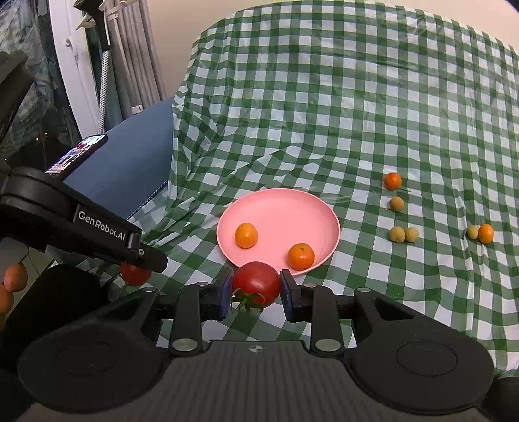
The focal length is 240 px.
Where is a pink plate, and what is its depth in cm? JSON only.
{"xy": [287, 217], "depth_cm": 42.4}
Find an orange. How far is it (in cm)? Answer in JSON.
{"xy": [301, 257], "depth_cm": 32.8}
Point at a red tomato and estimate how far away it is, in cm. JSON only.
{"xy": [253, 277], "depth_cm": 12.5}
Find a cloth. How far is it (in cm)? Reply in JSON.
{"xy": [321, 98], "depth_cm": 57.0}
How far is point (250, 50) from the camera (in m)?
0.582
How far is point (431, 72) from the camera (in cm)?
43.7
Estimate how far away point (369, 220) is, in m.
0.407
